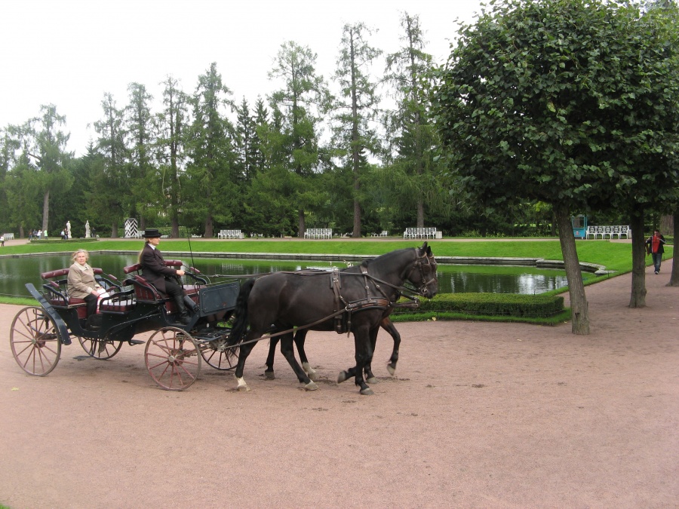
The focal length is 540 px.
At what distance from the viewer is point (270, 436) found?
5.61 m

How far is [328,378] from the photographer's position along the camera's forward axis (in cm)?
818

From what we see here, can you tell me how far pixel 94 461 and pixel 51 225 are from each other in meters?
77.4

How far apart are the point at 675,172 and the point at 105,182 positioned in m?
61.9

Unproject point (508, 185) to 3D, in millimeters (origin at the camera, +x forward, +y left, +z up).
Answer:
(10984, -3449, 1413)

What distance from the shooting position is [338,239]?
4441 cm

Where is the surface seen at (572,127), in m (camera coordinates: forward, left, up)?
(10.16, -4.38, 2.39)

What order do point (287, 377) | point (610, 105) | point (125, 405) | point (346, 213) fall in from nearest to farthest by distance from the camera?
1. point (125, 405)
2. point (287, 377)
3. point (610, 105)
4. point (346, 213)

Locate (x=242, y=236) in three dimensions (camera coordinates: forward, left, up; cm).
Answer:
(5597, 1006, 188)

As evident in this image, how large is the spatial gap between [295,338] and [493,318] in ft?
21.3

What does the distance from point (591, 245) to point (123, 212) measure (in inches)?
2028

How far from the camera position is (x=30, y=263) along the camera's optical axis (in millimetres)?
37125

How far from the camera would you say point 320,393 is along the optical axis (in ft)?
23.9

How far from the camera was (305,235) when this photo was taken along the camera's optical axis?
51.3m

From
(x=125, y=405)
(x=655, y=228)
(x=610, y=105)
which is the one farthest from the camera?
(x=655, y=228)

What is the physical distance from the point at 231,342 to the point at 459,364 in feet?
12.2

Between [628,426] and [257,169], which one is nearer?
[628,426]

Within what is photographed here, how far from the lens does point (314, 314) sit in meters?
7.38

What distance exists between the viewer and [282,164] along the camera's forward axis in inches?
1921

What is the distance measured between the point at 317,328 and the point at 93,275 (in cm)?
387

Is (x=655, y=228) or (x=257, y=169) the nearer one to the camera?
(x=655, y=228)

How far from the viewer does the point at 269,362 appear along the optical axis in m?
8.13

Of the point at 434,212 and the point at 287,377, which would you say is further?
the point at 434,212
